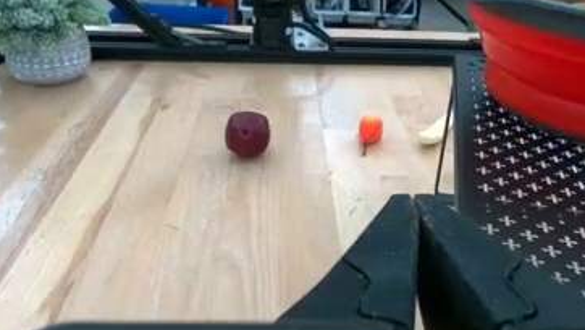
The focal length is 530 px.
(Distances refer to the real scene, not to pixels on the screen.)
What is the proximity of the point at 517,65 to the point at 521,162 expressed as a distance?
0.172 feet

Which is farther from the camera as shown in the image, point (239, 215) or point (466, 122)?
point (239, 215)

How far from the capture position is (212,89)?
685 mm

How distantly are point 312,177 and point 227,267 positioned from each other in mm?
141

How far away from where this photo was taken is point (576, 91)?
0.245m

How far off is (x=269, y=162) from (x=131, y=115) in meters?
0.189

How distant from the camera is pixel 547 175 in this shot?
0.815ft

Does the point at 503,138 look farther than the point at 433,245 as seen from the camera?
Yes

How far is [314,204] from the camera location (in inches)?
18.35

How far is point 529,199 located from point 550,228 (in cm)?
2.1

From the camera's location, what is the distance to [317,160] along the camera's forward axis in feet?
1.746

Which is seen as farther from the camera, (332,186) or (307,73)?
(307,73)

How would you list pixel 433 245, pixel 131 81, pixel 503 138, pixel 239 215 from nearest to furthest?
pixel 433 245 < pixel 503 138 < pixel 239 215 < pixel 131 81

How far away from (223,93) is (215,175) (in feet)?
0.643

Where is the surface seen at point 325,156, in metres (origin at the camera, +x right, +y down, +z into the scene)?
(0.035, -0.010, 0.539)

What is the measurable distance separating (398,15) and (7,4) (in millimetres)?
2039

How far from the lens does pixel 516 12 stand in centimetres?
23.7

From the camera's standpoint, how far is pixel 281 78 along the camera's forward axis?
72.2 centimetres

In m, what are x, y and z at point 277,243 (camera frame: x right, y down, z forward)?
(-0.011, 0.061, 0.421)

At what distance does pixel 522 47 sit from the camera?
0.821 ft

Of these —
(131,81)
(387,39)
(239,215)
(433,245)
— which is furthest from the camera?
(387,39)

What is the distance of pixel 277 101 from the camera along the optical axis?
65.8cm

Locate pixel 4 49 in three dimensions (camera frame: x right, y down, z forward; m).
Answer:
(-0.324, -0.132, 0.623)
